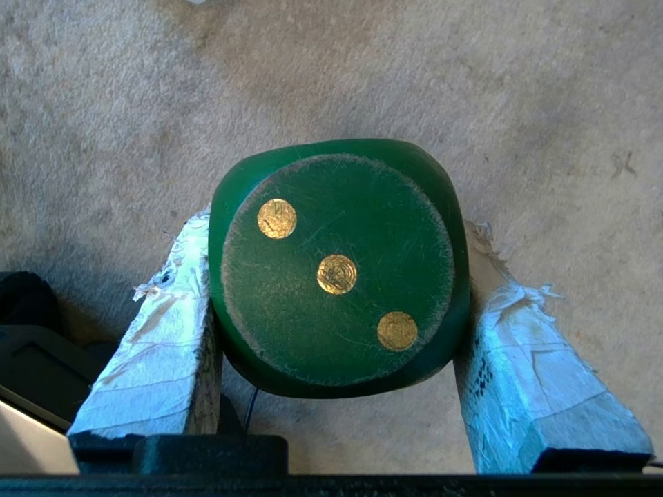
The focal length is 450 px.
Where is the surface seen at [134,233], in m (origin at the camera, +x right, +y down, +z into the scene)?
(-0.227, -0.017, 0.484)

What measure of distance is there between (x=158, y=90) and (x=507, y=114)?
366mm

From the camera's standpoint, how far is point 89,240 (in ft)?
1.583

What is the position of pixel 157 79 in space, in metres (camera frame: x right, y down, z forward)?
(-0.183, -0.176, 0.443)

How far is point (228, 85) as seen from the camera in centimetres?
45.0

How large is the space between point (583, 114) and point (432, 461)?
0.462 m

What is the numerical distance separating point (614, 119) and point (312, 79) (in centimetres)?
32.2

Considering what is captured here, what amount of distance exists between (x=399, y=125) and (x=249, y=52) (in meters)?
0.172

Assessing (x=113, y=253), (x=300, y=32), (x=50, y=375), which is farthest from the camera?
(x=113, y=253)

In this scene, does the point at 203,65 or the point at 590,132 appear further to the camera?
the point at 590,132

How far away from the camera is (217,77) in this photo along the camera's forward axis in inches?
17.61

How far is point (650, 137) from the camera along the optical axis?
50.0 cm

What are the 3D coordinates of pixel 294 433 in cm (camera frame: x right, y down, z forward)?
(-5.2, 24.5, 57.7)

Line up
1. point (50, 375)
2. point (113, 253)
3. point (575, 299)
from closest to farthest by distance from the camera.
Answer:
point (50, 375)
point (113, 253)
point (575, 299)

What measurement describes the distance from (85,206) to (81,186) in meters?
0.023

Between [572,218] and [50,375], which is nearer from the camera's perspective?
[50,375]

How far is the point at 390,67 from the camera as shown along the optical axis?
45.7 cm

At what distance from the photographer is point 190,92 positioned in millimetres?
449

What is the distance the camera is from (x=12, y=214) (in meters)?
0.468

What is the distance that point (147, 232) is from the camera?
0.484m

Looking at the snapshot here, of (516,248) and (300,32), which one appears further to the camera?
(516,248)

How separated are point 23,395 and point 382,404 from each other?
1.360ft

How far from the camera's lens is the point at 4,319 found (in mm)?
396
